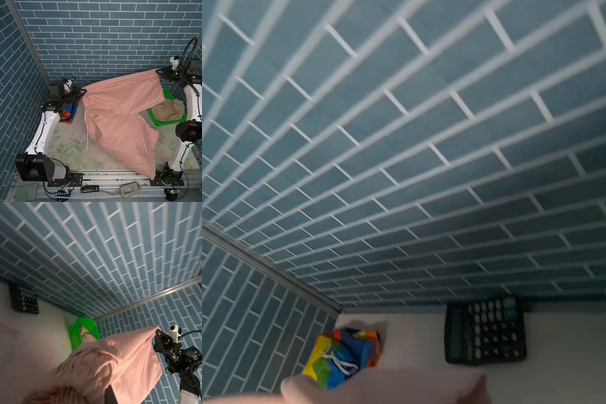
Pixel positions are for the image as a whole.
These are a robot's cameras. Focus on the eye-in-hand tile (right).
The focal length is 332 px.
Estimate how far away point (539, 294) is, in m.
0.598
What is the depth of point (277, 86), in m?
0.412
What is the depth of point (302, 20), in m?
0.333
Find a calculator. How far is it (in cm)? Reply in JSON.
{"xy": [486, 331], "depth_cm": 62.5}
